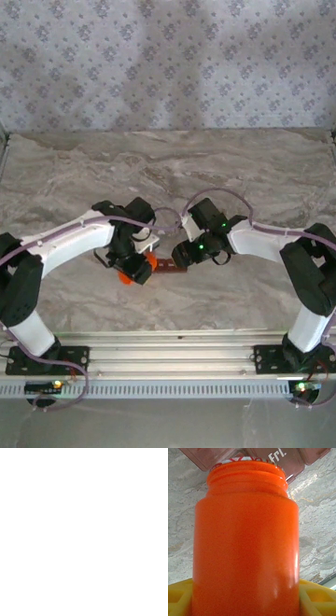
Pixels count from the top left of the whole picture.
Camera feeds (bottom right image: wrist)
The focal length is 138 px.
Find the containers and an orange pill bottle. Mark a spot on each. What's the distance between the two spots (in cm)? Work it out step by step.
Containers: at (282, 458), depth ≈ 9.0 cm
Orange pill bottle: at (246, 546), depth ≈ 5.3 cm
Offset in the image plane ≈ 5.9 cm
Depth offset = 9.0 - 5.3 = 3.7 cm
Total distance = √(offset in the image plane² + depth offset²) = √(5.9² + 3.7²) = 7.0 cm
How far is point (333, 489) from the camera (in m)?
0.130
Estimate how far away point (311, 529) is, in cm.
14.7
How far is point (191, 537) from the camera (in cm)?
12.8
